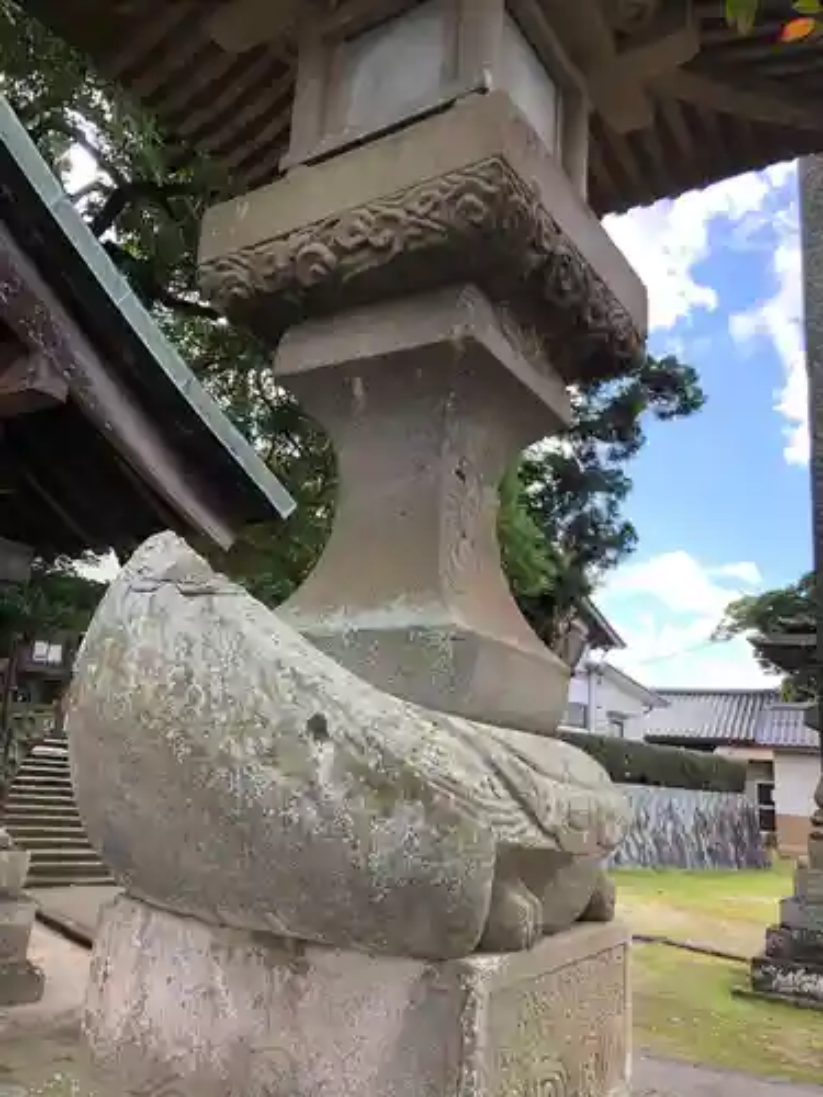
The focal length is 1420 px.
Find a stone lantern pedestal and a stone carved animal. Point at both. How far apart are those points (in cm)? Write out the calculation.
Stone lantern pedestal: at (429, 382), depth ≈ 284.9 cm
Stone carved animal: at (314, 784), depth ≈ 233.4 cm
Gap across the image ≈ 74.4 cm
Depth gap = 284.9 - 233.4 = 51.5 cm
Straight-line distance = sqrt(gap across the image^2 + depth gap^2) = sqrt(74.4^2 + 51.5^2) = 90.5 cm
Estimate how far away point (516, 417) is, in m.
2.974
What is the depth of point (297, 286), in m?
2.904
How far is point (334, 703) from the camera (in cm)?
237.7
